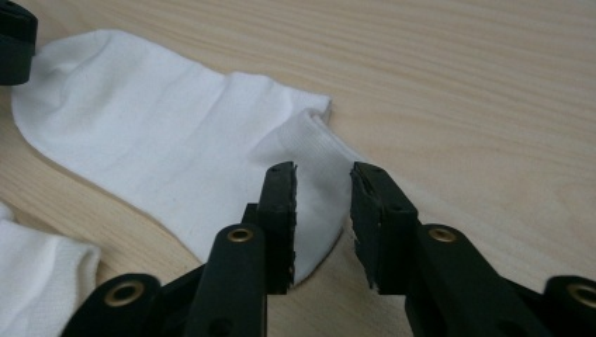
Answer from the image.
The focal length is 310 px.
From the camera, how far is point (x=474, y=288)? [cm] Reply in plain English.
Answer: Close to 5.3 cm.
Would point (x=384, y=305) be more than 19 cm from the camera in this shot? Reply YES or NO.
Answer: NO.
Tell me if point (x=89, y=277) is beyond 20 cm from the camera. Reply YES or NO.
Answer: NO.
Which has the larger distance to the camera, point (x=198, y=160) or point (x=335, y=207)? Reply in plain English.
Answer: That's point (x=198, y=160).
I'd like to know the distance between point (x=79, y=160) and point (x=198, y=160). [cm] Reply in plain English.
Answer: It's about 5.6 cm.
dist point (x=335, y=207) to point (x=89, y=277)? [cm] Reply in plain English.
Answer: Around 9.2 cm.
Where along the depth axis is point (x=498, y=87), counting from the camera? [cm] Reply in plain English.
Answer: 15.0 cm, roughly.
How far back from the lens is point (x=79, y=160)? [cm] Reply in plain English.
Answer: It's about 13.5 cm away.
